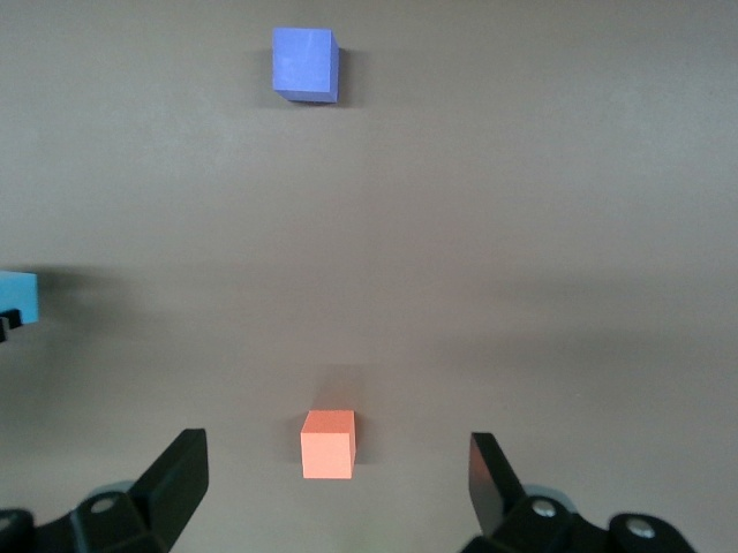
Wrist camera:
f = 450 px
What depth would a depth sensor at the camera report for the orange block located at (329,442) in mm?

546 millimeters

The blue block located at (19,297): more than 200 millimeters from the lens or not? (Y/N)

Y

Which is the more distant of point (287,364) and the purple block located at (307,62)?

point (287,364)

